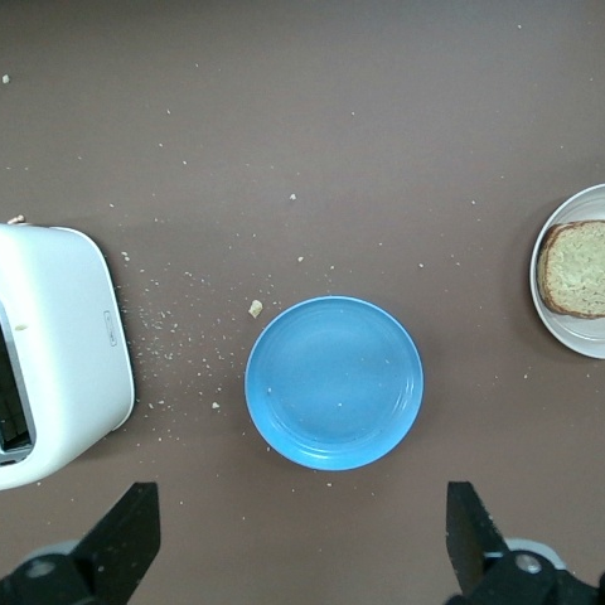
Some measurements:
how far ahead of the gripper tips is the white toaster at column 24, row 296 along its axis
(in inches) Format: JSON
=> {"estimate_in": 8.9}
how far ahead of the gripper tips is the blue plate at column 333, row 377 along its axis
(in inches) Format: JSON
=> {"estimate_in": 15.4}
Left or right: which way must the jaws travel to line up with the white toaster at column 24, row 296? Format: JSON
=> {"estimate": "left"}
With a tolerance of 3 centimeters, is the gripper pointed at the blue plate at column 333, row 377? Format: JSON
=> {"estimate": false}
